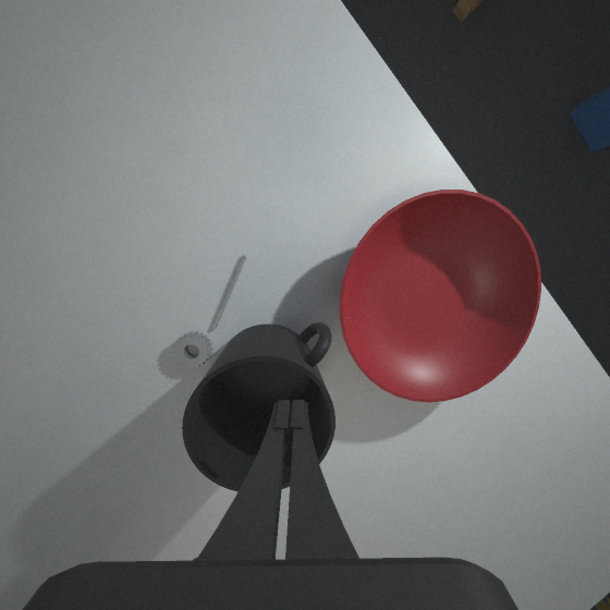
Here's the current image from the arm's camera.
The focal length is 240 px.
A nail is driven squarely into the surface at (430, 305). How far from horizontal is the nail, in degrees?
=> About 90 degrees.
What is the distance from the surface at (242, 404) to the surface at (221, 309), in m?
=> About 0.101 m.
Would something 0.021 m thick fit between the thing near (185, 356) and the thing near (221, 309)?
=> Nope.
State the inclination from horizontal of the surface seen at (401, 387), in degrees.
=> About 60 degrees.
